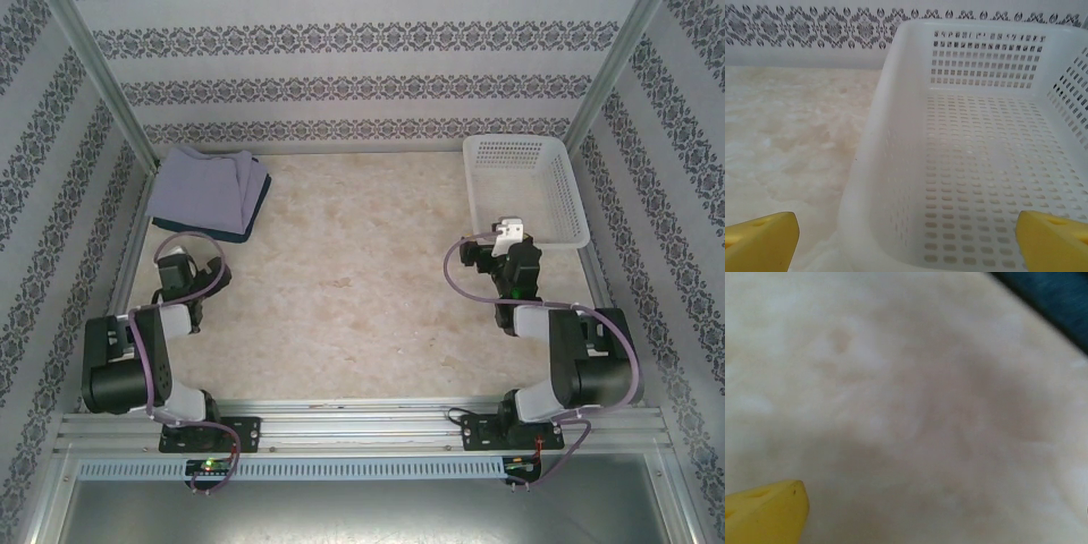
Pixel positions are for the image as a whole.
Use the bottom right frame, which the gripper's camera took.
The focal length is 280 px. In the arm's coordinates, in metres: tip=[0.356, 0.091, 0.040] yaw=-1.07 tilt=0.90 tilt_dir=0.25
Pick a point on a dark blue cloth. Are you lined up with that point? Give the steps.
Dark blue cloth: at (1080, 291)
Going straight down, the gripper lands at: (927, 500)
Offset right in the image ~ 0.063 m
Offset up in the image ~ 0.096 m
Image right, in the arm's axes = (cos(yaw), sin(yaw)) = (cos(-1.07), sin(-1.07)) = (0.480, -0.877)
Image up, in the arm's axes = (-sin(yaw), cos(yaw)) = (0.877, 0.480)
Move = offset right * image right + offset up * image up = 0.063 * (0.480, -0.877) + 0.096 * (0.877, 0.480) = (0.114, -0.009) m
Goal = tip + move = (0.356, 0.091) + (0.114, -0.009) = (0.470, 0.082) m
Length of the move = sqrt(0.114**2 + (-0.009)**2) = 0.114 m
Lined up (within 0.02 m)? 0.114 >= 0.02, so no
